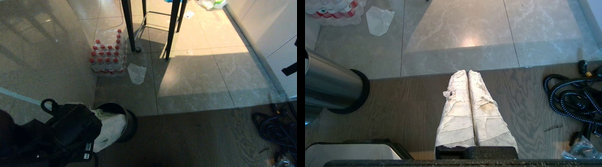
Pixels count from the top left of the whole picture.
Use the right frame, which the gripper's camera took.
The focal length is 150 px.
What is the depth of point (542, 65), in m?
0.757
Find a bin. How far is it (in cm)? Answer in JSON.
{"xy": [330, 85], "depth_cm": 55.8}
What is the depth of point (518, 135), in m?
0.655
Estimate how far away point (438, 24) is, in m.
0.870
